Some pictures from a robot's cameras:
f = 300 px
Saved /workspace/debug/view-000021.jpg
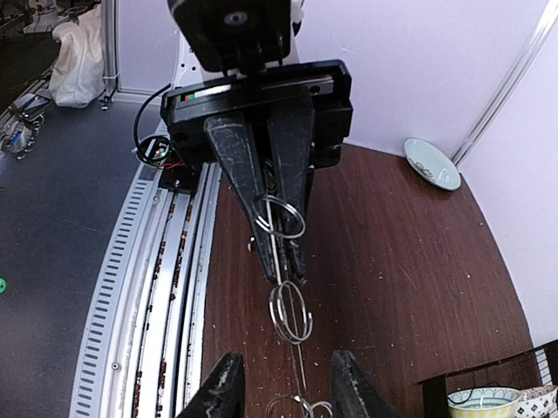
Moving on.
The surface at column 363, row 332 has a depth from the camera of 410mm.
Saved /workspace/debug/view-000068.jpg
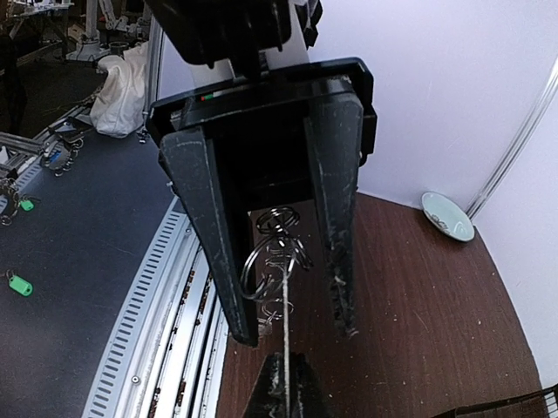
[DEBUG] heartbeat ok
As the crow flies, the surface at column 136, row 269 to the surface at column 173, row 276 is 61mm.
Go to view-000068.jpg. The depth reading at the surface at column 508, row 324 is 527mm.
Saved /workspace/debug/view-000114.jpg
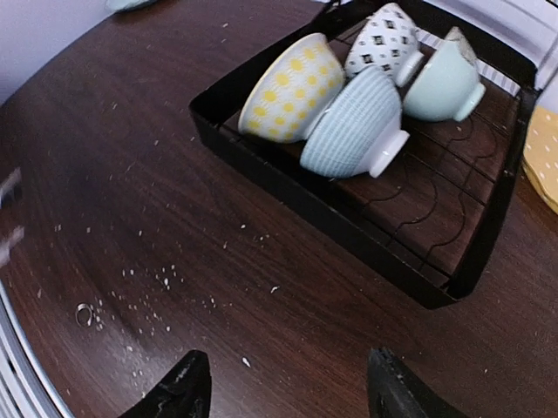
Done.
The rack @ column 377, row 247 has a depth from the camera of 195mm.
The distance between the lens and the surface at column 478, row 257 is 200mm.
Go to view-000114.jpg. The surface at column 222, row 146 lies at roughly 255mm from the camera.
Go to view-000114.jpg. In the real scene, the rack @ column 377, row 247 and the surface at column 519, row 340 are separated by 203mm, point to point.
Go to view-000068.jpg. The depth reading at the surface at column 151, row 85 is 643mm.
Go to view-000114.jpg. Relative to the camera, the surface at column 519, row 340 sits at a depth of 209mm.
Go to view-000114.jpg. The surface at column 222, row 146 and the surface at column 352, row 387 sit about 235mm from each other.
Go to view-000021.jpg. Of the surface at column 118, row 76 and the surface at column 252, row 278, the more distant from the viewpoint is the surface at column 118, row 76.
